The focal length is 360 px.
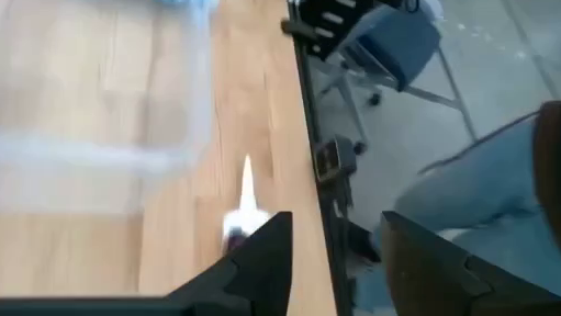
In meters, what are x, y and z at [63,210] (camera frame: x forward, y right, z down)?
(0.311, -0.183, 0.044)

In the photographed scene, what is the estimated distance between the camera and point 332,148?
1.436 feet

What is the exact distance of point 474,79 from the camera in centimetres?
236.6

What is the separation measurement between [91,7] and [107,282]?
0.310 meters

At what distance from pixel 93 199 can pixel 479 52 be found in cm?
294.1

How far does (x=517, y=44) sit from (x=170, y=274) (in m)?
3.649

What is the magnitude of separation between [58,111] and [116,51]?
3.93 inches

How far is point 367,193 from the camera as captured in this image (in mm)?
1489

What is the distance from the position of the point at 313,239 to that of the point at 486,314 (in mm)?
359

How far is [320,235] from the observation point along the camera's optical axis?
16.23 inches

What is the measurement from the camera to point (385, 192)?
1.538 metres

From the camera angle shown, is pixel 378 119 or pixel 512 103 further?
pixel 512 103

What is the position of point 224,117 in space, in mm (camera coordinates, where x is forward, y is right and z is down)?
(432, -66, -48)

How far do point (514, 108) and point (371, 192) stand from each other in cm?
166.3

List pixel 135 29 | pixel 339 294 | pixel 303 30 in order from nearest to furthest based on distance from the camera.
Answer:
pixel 339 294 → pixel 135 29 → pixel 303 30

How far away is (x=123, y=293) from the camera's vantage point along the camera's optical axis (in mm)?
300

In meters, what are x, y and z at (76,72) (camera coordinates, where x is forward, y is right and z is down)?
(0.376, -0.206, -0.086)

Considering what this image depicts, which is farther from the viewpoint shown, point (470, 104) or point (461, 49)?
point (461, 49)

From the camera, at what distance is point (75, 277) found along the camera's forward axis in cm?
29.2

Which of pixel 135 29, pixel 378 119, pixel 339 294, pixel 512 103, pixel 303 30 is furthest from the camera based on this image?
pixel 512 103

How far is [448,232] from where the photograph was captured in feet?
2.411

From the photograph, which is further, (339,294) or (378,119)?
(378,119)

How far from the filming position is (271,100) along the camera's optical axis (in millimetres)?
480
